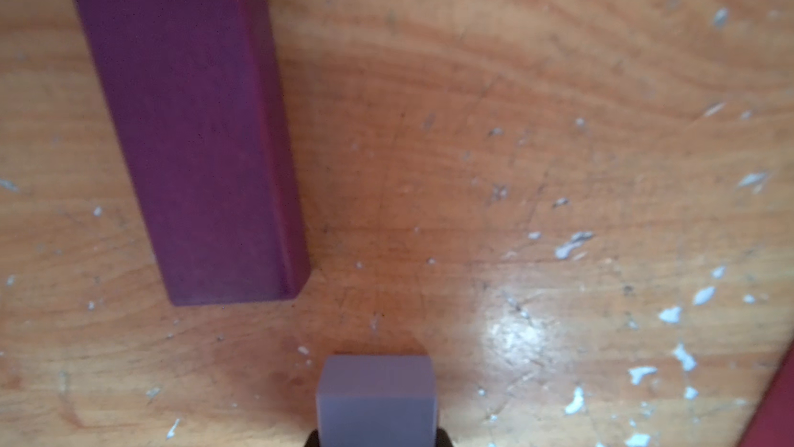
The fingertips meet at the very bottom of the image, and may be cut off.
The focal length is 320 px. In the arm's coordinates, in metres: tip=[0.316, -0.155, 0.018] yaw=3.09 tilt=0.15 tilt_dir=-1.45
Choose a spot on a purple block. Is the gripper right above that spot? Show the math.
Purple block: at (182, 43)
Going straight down, the gripper lands at: (381, 446)
Offset right in the picture ≈ -0.033 m
Offset up in the picture ≈ 0.094 m
Picture right, in the arm's axes = (cos(yaw), sin(yaw)) = (cos(3.09), sin(3.09)) = (-0.999, 0.052)
Picture up, in the arm's axes = (-sin(yaw), cos(yaw)) = (-0.052, -0.999)
Move = offset right · picture right + offset up · picture up = -0.033 · (-0.999, 0.052) + 0.094 · (-0.052, -0.999) = (0.028, -0.096) m
New position = tip + move = (0.316, -0.155) + (0.028, -0.096) = (0.344, -0.251) m
Length of the move = √(0.028² + (-0.096)²) = 0.100 m
Lined up (within 0.02 m)? 0.100 ≥ 0.02, so no
